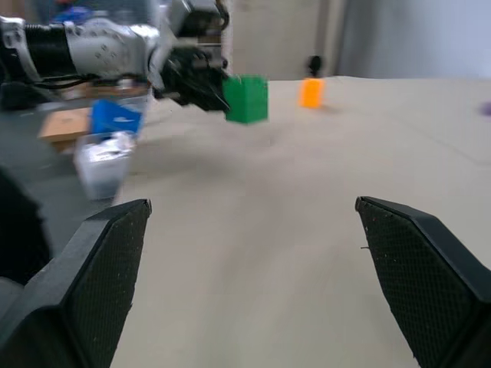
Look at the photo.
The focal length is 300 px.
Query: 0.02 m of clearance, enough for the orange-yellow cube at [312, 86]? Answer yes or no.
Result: No.
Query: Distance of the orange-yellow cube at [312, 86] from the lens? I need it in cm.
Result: The camera is 50.3 cm from the orange-yellow cube at [312, 86].
